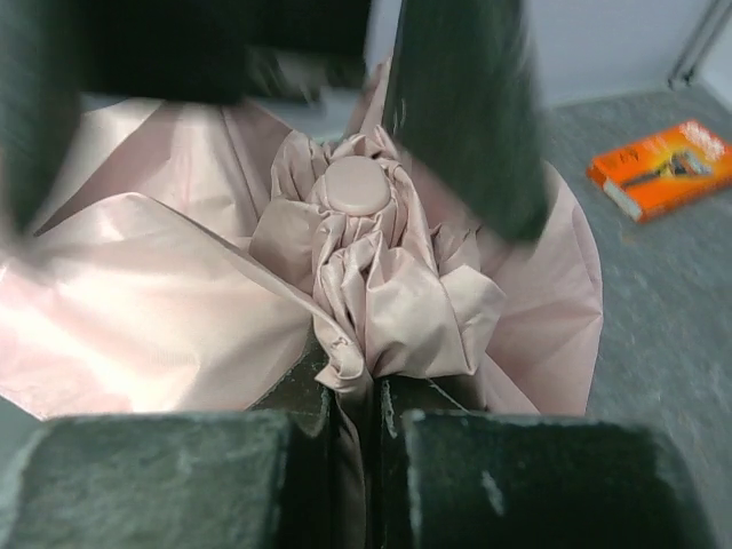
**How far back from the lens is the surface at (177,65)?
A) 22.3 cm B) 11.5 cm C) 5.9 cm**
B) 11.5 cm

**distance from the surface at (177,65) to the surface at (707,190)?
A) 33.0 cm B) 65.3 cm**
B) 65.3 cm

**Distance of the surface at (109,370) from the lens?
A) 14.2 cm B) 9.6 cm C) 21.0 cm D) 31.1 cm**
A) 14.2 cm

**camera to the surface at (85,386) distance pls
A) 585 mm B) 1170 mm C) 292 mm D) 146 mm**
D) 146 mm

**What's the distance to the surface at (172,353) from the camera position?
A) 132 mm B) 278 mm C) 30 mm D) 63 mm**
A) 132 mm

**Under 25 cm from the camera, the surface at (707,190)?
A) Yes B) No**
B) No

